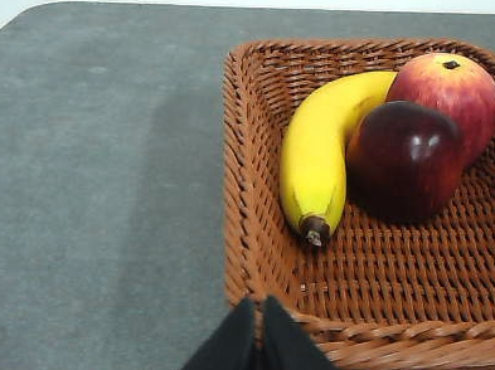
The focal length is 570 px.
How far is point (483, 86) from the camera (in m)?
0.34
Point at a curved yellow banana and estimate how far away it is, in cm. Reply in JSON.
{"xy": [319, 155], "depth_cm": 31.3}
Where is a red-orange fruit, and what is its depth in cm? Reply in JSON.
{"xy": [450, 88], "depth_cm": 34.0}
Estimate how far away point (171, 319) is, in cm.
27.8
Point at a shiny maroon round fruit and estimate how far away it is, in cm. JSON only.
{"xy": [403, 159], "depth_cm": 30.2}
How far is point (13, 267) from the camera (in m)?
0.31
